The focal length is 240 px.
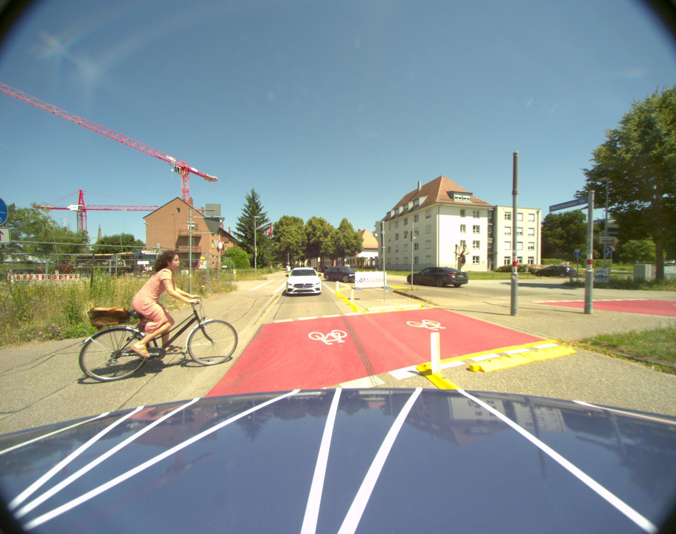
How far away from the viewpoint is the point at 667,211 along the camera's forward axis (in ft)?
47.4

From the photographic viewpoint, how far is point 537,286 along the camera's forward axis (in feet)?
58.9

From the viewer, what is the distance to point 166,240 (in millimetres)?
39484

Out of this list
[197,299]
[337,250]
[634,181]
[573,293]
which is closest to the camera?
[197,299]

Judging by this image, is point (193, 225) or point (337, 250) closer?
point (193, 225)

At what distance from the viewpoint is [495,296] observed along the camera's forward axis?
41.0 ft

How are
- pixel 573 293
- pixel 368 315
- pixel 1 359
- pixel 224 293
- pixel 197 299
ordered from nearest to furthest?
1. pixel 1 359
2. pixel 368 315
3. pixel 197 299
4. pixel 224 293
5. pixel 573 293

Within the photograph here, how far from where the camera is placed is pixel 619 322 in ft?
22.0

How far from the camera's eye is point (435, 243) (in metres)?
40.7

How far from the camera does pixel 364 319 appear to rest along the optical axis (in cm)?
735

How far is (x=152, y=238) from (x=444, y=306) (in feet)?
152

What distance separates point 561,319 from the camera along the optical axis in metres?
7.17

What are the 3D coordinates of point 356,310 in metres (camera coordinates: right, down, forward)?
(0.59, 1.43, 8.32)

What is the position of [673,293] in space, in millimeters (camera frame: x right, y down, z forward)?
(18116, 1273, 12873)

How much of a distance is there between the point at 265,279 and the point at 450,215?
31.9 meters

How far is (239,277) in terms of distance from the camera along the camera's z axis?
2659cm

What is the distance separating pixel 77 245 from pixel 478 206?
73619 millimetres

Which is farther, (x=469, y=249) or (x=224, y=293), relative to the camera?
(x=469, y=249)

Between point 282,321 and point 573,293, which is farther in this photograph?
point 573,293

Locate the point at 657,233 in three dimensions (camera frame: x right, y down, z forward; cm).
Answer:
(2081, -234, 1551)

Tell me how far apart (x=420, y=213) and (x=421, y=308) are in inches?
1561

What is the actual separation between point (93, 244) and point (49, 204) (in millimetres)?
11012

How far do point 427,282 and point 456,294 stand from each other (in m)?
4.04
